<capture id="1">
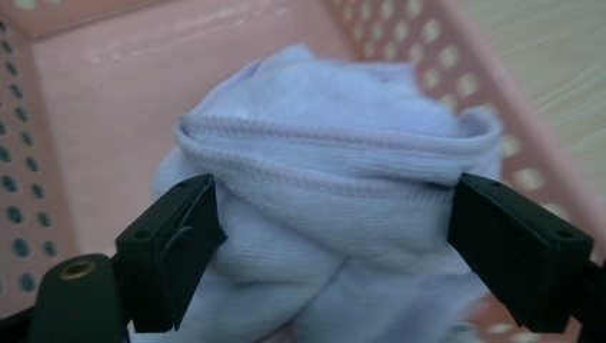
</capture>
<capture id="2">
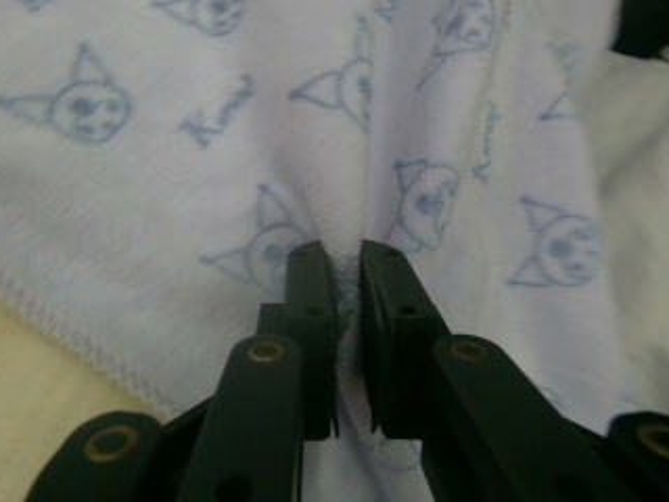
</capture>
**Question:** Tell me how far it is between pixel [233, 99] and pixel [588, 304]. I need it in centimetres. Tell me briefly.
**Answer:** About 12.5 cm, straight-line.

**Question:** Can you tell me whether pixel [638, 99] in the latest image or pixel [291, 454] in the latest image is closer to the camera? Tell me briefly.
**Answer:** Pixel [291, 454] in the latest image is in front.

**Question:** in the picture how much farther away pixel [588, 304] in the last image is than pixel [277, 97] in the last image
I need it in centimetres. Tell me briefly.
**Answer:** That's about 2.2 cm.

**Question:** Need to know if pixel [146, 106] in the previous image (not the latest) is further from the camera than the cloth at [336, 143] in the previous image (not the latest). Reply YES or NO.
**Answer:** YES.

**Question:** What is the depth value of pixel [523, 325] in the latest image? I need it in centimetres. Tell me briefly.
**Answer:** Roughly 14.9 cm.

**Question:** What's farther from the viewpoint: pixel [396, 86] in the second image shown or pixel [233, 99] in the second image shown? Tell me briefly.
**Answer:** Pixel [396, 86] in the second image shown is further away.

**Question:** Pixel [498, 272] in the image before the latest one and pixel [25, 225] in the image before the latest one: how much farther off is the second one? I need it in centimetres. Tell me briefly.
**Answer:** Close to 6.5 cm.

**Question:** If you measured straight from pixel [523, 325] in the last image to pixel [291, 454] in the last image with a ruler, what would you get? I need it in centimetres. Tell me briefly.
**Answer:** ~11.7 cm

